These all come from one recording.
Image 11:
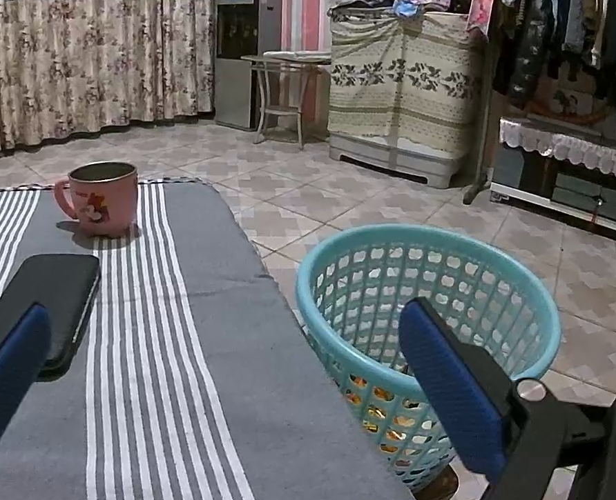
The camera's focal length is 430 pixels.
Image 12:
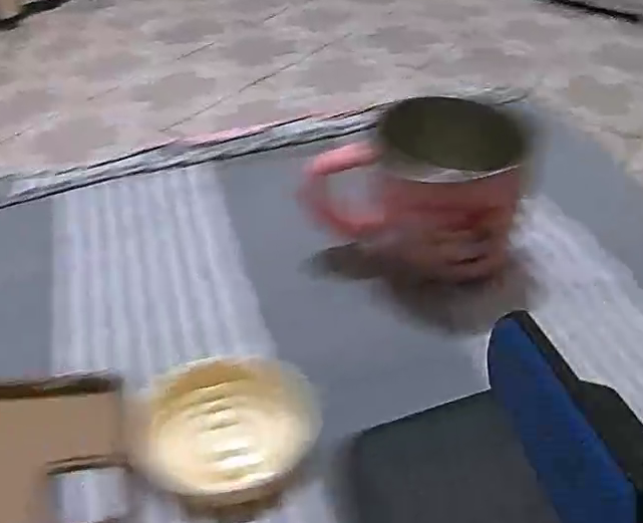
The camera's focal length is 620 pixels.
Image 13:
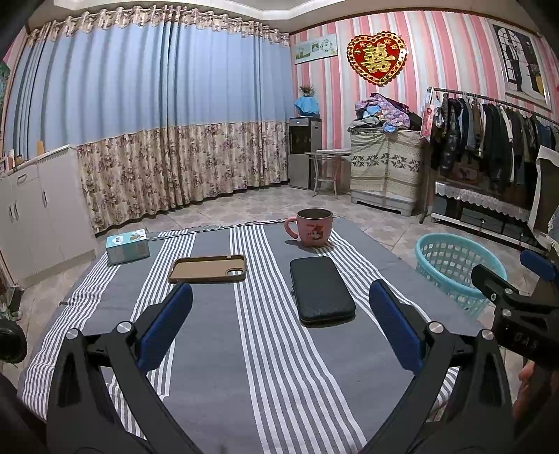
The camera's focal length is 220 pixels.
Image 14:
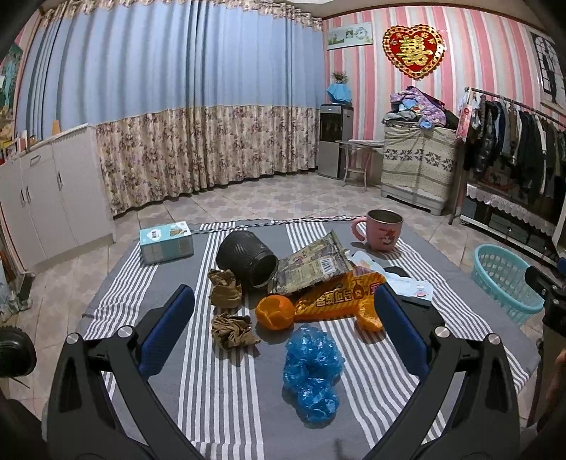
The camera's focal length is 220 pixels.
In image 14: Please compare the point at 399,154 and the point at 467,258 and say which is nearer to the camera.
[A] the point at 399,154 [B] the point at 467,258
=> B
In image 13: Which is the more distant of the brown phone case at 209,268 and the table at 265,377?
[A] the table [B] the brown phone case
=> B
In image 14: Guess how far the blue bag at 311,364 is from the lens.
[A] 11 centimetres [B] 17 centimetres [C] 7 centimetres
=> B
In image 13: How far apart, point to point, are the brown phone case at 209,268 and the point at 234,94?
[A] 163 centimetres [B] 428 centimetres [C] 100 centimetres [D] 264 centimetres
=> D
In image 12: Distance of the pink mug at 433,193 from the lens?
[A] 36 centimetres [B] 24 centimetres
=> B
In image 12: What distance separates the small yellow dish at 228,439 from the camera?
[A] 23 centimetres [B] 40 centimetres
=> A
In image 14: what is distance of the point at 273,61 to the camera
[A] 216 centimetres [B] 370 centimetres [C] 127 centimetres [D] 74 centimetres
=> A
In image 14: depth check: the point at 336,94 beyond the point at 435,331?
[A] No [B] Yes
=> B
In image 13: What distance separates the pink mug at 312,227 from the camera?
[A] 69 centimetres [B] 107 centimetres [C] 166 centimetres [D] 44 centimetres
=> D
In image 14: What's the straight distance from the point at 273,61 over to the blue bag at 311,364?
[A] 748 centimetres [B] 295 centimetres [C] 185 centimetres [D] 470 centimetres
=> B
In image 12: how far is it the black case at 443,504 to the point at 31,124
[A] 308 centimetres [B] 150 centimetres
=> B
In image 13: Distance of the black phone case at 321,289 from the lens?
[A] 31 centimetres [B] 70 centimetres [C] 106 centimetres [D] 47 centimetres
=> A
